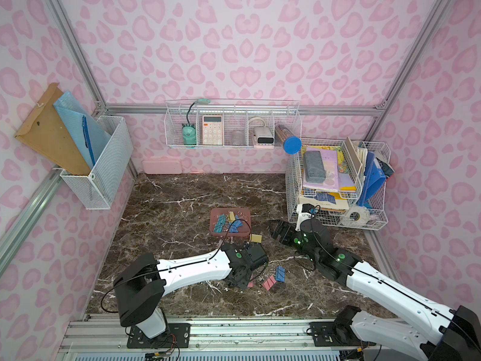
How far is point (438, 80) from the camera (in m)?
0.75
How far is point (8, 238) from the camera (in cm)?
54.7
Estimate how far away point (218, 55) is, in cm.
83.3
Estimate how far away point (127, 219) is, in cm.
105.1
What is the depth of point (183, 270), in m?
0.48
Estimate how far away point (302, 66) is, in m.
0.86
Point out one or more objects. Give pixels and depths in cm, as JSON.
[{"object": "white tape roll", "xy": [358, 215], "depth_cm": 98.3}, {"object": "white calculator", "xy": [212, 131], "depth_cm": 96.9}, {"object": "brown paper envelope", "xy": [45, 129], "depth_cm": 67.9}, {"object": "pink white small device", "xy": [263, 137], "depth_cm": 89.9}, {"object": "tube with blue cap", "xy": [292, 144], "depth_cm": 84.5}, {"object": "clear glass jar", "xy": [238, 138], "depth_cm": 97.1}]
